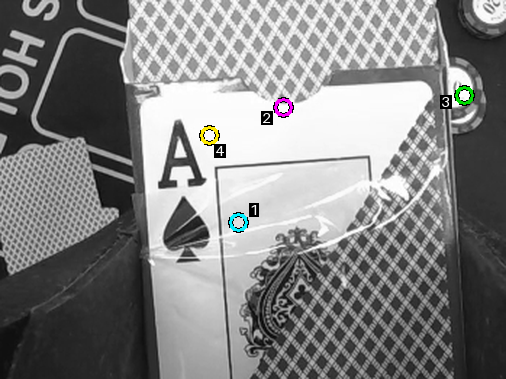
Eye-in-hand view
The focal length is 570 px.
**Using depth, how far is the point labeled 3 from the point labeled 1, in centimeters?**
28.6

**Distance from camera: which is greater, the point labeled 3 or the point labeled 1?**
point labeled 3

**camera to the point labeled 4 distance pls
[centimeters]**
11.3

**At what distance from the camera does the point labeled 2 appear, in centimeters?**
11.3

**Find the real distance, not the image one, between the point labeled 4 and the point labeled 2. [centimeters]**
1.6

